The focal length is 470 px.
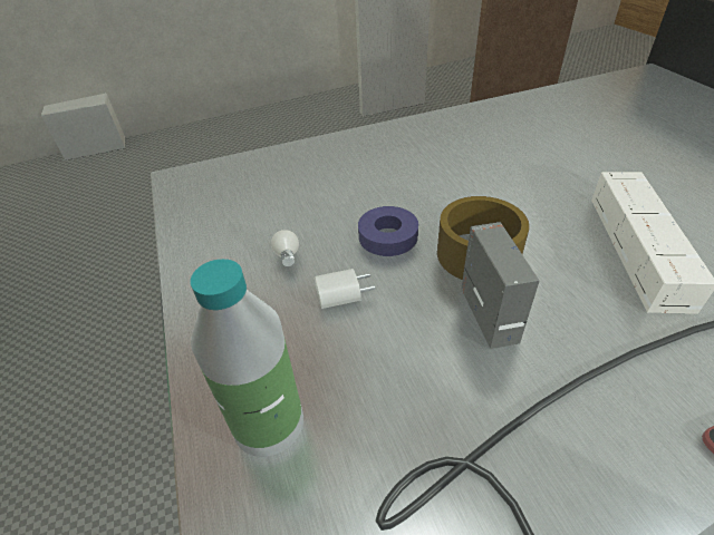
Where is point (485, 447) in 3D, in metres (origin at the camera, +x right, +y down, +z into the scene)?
(0.099, 0.138, 0.357)

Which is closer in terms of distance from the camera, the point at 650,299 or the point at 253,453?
the point at 253,453

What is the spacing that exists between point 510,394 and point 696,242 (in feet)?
1.02

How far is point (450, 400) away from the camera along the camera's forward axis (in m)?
0.40

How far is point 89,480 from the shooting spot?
1.26 m

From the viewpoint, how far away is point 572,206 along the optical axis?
1.909 feet

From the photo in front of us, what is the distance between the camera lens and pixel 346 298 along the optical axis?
1.530 ft

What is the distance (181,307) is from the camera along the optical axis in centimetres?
48.9

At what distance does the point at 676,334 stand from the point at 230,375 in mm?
394

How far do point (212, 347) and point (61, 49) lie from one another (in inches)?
107.98

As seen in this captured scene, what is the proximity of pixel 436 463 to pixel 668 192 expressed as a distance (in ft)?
1.58

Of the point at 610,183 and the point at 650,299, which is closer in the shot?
the point at 650,299

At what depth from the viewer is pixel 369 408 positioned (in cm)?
39.3

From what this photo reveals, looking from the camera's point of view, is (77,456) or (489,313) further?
(77,456)

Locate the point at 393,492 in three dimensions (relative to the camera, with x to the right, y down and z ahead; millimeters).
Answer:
(26, 162, 337)

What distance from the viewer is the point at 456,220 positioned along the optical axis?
0.53 meters

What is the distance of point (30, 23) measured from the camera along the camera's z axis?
7.332 ft
